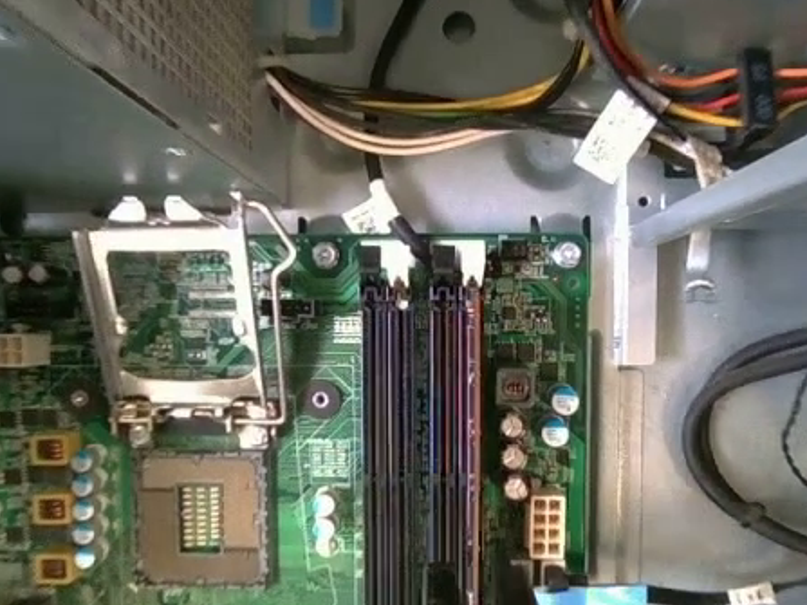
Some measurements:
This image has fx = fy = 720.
In reality, the square processor socket at (203,515) is 4.0 centimeters wide.
The green motherboard sits 21.7 centimeters from the camera.
